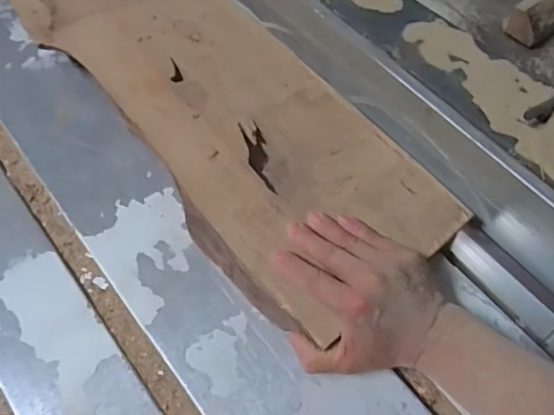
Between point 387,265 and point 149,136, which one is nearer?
point 387,265

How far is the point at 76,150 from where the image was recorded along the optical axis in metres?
0.523

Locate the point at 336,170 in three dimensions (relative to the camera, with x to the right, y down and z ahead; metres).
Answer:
(0.058, -0.034, 0.452)

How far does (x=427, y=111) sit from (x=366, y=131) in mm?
63

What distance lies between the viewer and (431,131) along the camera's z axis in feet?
1.496

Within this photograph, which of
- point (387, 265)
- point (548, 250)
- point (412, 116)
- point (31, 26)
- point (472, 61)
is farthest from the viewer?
point (31, 26)

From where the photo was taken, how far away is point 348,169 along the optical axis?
17.78 inches

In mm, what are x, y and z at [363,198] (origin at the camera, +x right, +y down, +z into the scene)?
(80, -8, 437)

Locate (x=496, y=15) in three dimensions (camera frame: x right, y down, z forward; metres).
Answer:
(0.301, -0.262, 0.639)

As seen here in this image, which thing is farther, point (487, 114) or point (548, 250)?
point (487, 114)

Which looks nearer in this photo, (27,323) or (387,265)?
(387,265)

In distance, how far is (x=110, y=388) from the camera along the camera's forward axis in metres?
0.399

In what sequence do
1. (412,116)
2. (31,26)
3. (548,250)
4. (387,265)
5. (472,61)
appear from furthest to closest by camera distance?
(31,26) > (472,61) > (412,116) > (548,250) > (387,265)

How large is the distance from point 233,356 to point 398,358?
0.439 feet

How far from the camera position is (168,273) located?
0.450m

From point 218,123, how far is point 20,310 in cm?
23.3

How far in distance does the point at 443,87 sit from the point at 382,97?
0.217 ft

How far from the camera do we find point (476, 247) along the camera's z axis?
0.467 m

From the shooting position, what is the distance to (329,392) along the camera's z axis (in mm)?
387

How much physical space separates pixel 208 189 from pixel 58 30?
26.7cm

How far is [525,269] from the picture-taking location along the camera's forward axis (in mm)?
446

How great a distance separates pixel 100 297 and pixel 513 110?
42.9 centimetres

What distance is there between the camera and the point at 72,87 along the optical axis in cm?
57.3
